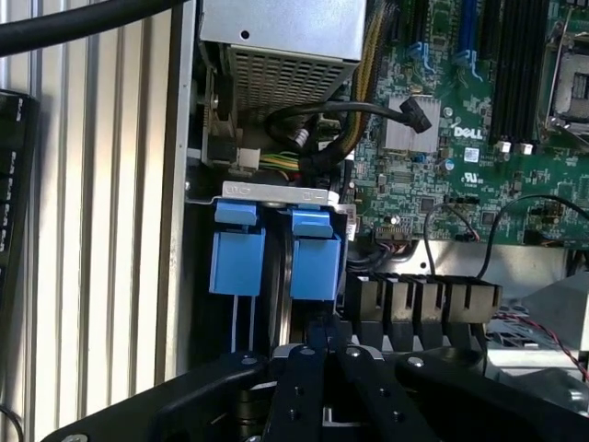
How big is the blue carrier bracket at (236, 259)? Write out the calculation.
True size ≈ 4.0 cm
Edge pixels: (234, 295), (241, 201)
Size in the image = √((241 - 234)² + (295 - 201)²) = 94 px
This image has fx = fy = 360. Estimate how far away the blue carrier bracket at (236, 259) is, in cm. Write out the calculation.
Distance = focal length · true size / size in the image = 360 · 4.0 / 94 = 15.3 cm
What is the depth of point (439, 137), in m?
0.30
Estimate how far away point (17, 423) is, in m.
0.30
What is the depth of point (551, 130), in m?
0.32
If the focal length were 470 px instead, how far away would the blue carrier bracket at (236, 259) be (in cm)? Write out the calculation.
Distance = focal length · true size / size in the image = 470 · 4.0 / 94 = 20.0 cm
